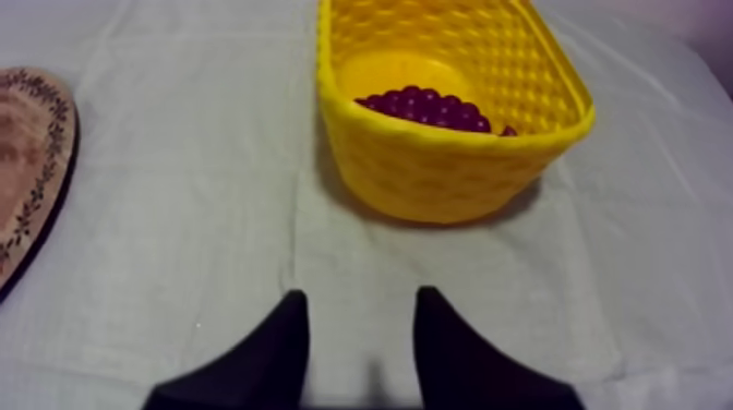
How far is the grapes from where the picture was taken? Answer in centimetres.
~29.9 centimetres
Do you see a yellow basket anywhere?
yes
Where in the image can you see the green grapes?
not in this picture
